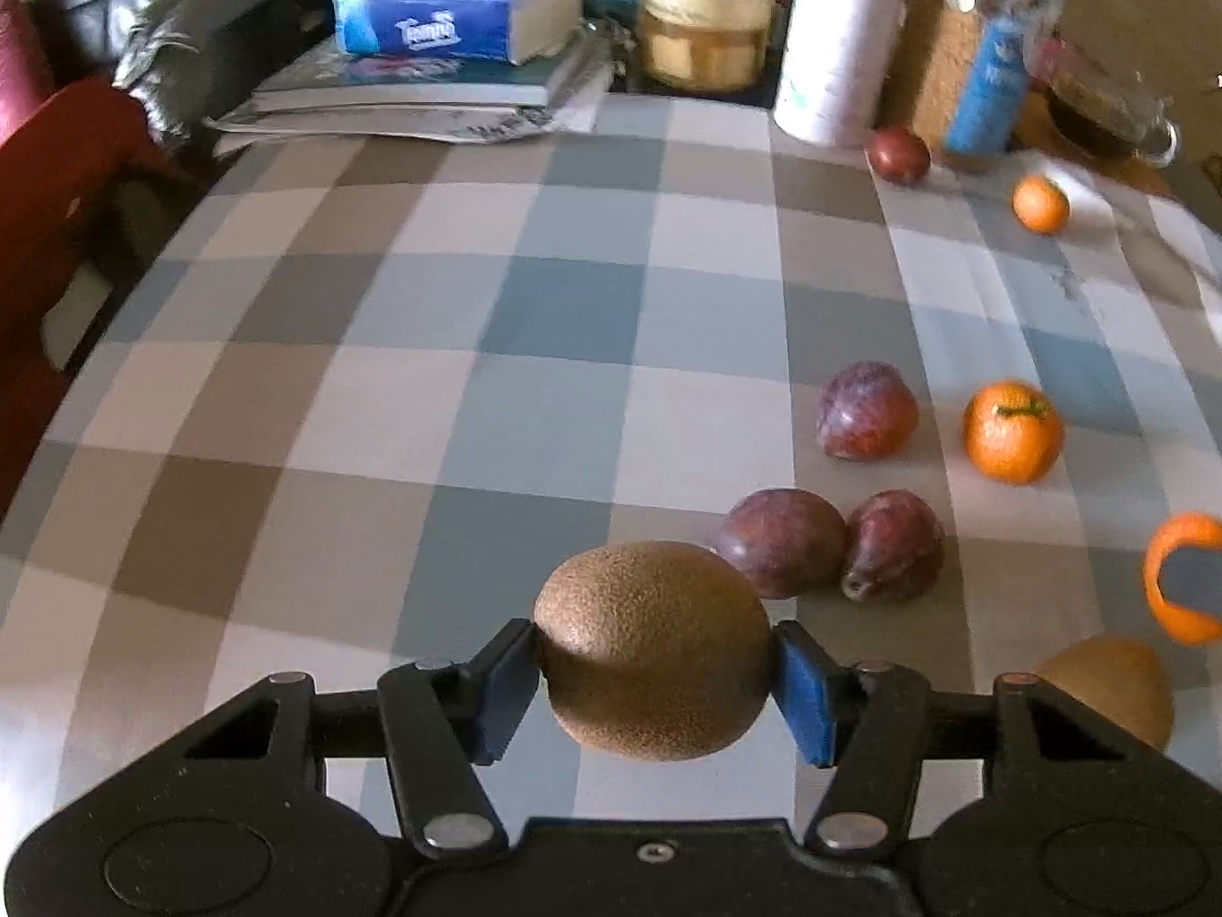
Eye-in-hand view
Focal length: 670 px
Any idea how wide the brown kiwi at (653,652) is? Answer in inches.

1.9 inches

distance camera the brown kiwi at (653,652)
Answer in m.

0.123 meters

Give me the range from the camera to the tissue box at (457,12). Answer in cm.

35.6 centimeters

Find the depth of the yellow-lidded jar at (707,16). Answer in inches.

14.2 inches

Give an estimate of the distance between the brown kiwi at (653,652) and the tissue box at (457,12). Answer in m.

0.439 meters

